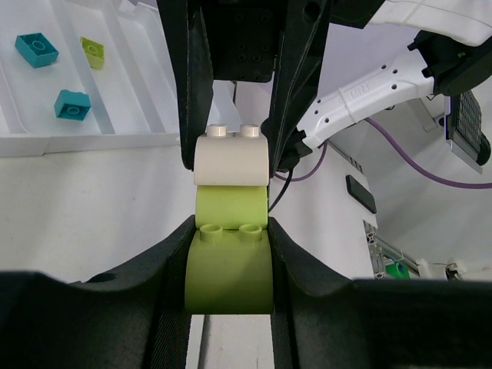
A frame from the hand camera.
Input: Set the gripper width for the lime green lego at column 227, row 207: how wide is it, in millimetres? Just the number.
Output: 18
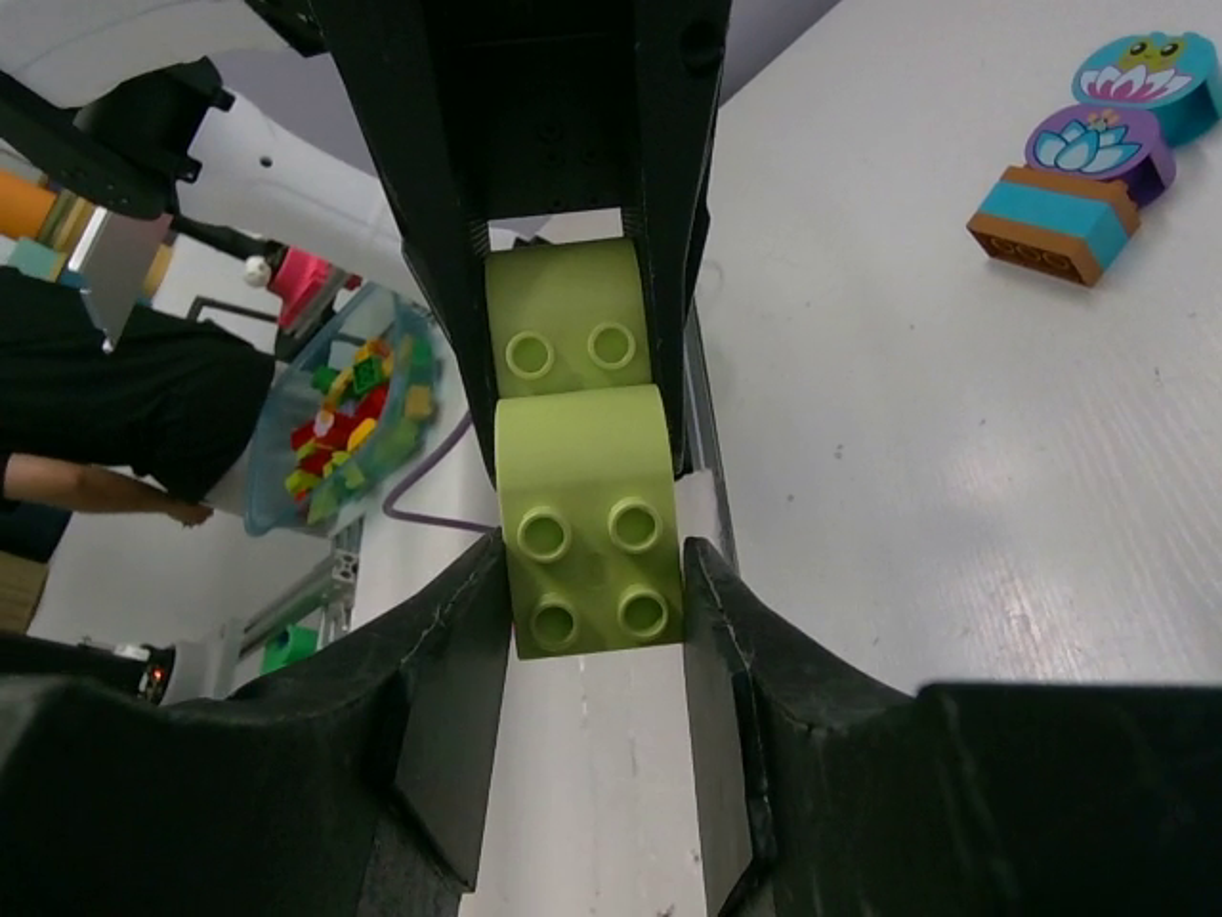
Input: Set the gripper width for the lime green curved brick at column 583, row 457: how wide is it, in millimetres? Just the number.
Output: 31
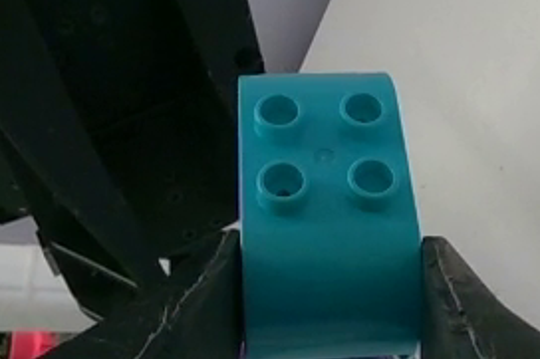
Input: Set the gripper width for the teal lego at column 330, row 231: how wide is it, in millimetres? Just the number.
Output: 31
